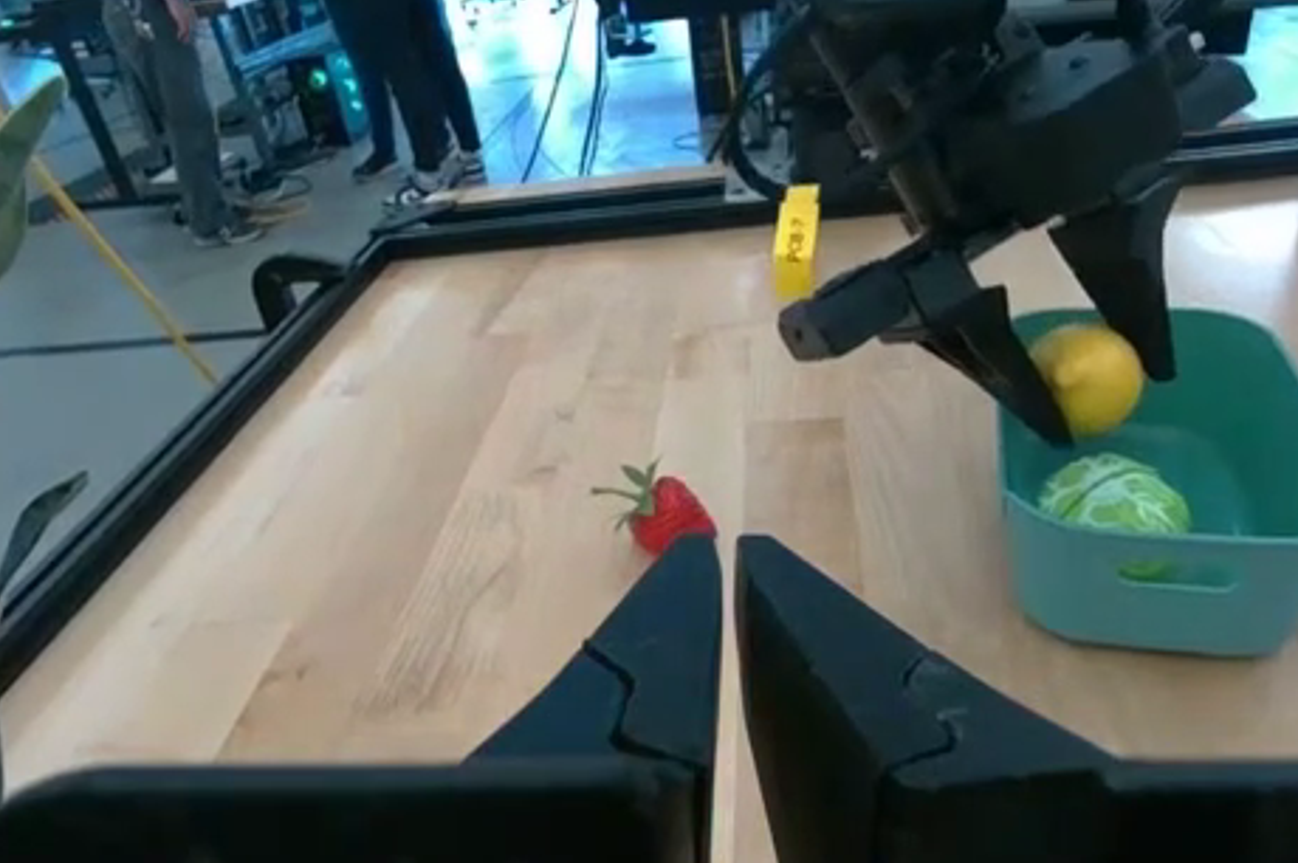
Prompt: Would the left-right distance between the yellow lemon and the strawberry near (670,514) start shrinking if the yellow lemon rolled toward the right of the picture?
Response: no

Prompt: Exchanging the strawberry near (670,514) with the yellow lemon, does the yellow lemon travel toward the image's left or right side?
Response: left

